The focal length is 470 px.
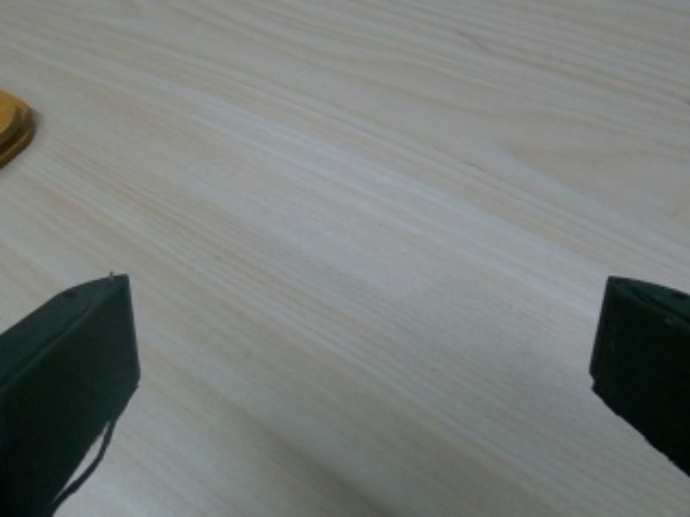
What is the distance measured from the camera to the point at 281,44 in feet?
0.731

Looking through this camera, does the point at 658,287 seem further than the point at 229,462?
No

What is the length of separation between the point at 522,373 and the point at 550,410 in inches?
0.49

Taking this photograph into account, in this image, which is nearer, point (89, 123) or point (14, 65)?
point (89, 123)

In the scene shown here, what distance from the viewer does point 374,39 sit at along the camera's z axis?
0.222 m

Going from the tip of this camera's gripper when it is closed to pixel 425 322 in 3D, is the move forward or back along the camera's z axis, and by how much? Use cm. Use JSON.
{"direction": "forward", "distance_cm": 4.0}

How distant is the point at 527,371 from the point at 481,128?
9.9cm

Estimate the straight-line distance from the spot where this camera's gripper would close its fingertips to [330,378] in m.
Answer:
0.045

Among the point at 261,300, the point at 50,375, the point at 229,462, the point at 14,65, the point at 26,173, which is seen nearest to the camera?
the point at 50,375

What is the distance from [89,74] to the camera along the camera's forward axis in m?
0.218

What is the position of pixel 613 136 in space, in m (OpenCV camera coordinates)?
(0.105, -0.048, 0.188)

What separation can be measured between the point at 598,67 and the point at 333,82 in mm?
115

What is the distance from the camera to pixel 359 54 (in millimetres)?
217

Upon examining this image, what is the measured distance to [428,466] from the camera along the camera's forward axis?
0.434ft

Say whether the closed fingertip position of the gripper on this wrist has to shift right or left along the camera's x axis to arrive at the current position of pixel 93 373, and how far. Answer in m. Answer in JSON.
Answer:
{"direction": "left", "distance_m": 0.039}

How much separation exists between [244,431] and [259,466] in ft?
0.035

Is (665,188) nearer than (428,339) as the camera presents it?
No

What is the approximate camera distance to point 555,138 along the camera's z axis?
18.9 centimetres

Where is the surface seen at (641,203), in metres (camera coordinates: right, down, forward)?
(0.106, -0.020, 0.172)

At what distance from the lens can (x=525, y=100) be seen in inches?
7.84

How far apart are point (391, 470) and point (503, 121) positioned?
5.54 inches

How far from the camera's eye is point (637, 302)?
77 millimetres

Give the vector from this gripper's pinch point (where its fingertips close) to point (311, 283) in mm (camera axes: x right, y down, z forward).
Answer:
(-14, 2, 48)

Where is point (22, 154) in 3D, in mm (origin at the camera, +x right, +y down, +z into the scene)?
(-140, -45, 195)

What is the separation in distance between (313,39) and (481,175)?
0.355ft

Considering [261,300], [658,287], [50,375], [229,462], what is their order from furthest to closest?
[261,300] → [229,462] → [658,287] → [50,375]

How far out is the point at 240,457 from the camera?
0.134m
